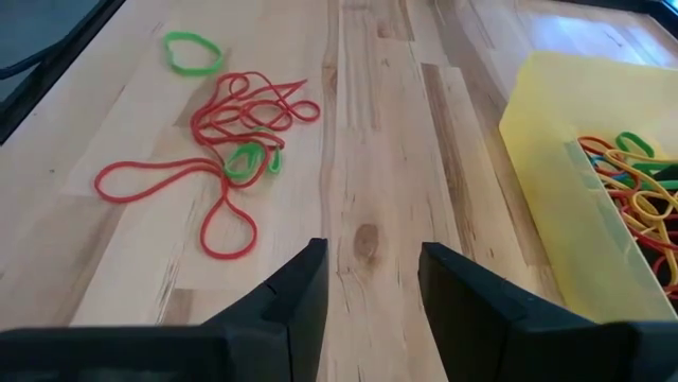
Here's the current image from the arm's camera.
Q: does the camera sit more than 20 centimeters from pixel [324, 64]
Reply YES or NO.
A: YES.
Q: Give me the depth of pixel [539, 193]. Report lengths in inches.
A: 9.8 inches.
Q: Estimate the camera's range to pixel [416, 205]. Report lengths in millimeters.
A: 249 millimeters.
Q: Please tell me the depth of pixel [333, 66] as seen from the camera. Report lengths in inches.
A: 13.4 inches.
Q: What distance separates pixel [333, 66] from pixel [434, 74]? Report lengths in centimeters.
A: 10.6 centimeters.
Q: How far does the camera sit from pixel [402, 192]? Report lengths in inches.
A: 10.0 inches.
